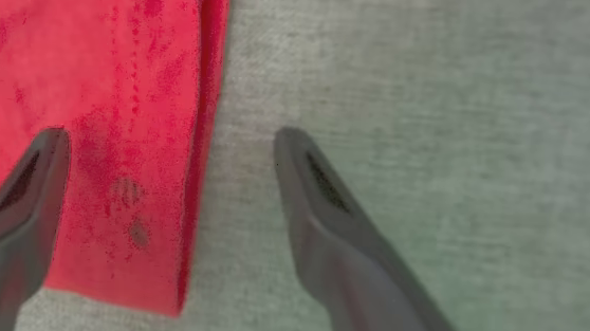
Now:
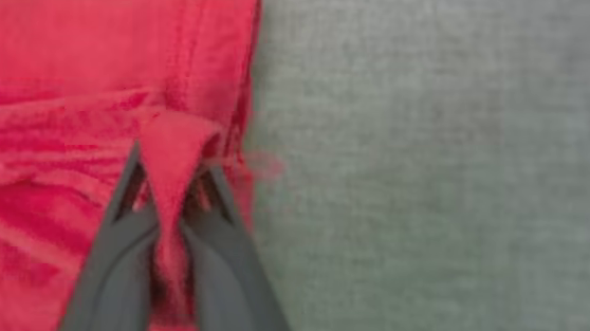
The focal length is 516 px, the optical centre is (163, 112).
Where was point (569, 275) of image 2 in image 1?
out of view
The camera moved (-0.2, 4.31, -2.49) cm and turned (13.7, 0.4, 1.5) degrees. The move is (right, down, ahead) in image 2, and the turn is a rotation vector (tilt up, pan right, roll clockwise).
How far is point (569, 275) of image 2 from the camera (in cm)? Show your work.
Match in image 1: out of view, so can't triangulate
Depth by eye ≈ 10.6 cm
